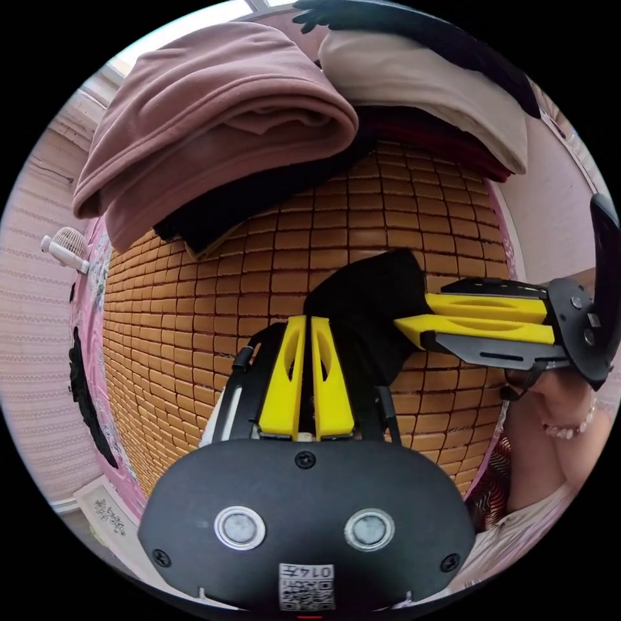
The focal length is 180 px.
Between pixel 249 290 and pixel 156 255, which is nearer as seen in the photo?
pixel 249 290

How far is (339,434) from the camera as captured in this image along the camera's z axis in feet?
0.199

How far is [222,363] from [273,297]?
0.129 meters

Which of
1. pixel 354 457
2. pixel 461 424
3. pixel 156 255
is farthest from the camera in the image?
pixel 156 255

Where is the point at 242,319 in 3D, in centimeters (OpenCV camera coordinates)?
(-9.8, 0.5, 24.5)

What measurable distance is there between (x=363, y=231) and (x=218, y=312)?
23.8 cm

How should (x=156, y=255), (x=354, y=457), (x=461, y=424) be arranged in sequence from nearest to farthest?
(x=354, y=457) → (x=461, y=424) → (x=156, y=255)

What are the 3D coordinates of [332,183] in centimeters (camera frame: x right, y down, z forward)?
(2.9, -20.1, 23.2)

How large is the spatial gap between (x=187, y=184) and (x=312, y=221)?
16.5 centimetres

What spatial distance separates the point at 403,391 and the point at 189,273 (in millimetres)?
383

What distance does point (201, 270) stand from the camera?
0.272 metres

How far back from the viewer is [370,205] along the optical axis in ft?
0.723

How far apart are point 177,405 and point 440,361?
1.461ft

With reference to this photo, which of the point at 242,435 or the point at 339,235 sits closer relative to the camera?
the point at 242,435

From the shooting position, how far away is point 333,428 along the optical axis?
61 mm

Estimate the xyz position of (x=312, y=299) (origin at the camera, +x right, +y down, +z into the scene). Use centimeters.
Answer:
(0.0, -2.1, 22.1)

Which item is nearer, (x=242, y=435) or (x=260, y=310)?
(x=242, y=435)

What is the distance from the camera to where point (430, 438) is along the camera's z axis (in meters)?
0.183

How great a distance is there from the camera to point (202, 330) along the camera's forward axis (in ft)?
0.862

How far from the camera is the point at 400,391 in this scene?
19.9 cm

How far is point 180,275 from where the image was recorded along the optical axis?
28.2cm

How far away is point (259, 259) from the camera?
9.69 inches

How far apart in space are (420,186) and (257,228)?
260 millimetres
